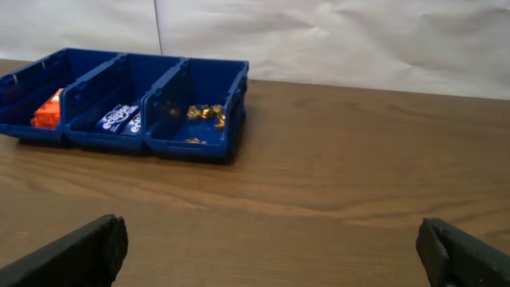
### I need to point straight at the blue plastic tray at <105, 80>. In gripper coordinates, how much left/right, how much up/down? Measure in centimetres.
24.1 centimetres to the left / 8.1 centimetres down

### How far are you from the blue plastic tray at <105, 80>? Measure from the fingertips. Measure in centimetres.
41.8 centimetres

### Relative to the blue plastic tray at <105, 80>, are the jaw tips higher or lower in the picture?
lower

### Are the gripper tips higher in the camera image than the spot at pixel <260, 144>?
no

